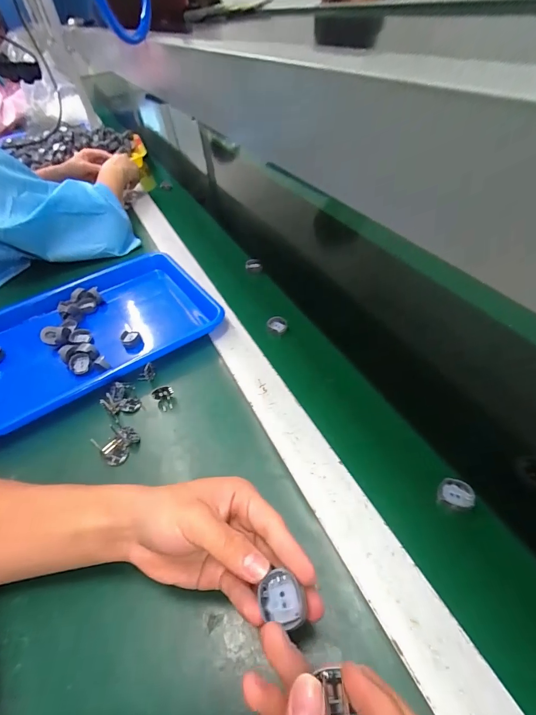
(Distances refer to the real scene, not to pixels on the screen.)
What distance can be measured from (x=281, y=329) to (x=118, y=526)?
32.9 centimetres

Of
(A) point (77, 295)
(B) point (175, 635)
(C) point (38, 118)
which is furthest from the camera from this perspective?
(C) point (38, 118)

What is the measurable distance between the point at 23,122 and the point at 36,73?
50.15 inches

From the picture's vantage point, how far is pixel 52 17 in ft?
4.582

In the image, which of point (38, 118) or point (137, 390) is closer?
point (137, 390)

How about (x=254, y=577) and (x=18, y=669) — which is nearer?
(x=254, y=577)

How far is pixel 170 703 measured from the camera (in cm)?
23.8

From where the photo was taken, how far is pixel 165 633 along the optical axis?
0.863 feet

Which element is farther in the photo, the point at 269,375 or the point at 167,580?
the point at 269,375

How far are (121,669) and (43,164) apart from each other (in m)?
1.212

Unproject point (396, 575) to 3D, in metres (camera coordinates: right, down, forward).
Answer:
(0.102, 0.174, 0.274)

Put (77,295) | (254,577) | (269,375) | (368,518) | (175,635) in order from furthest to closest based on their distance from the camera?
(77,295)
(269,375)
(368,518)
(175,635)
(254,577)

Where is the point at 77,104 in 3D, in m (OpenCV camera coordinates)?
(-0.872, -1.162, 1.574)

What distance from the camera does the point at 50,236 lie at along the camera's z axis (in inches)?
24.44

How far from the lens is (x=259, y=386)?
42.1 cm

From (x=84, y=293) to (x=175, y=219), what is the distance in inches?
18.64

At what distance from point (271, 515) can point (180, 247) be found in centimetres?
59.1

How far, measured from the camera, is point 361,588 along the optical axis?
27.1cm

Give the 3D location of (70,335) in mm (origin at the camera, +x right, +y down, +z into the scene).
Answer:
(-284, -31, 494)

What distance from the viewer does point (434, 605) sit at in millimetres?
260

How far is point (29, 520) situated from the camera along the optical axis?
0.869 ft

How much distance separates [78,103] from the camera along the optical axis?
1.570m

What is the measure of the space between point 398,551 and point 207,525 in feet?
0.555
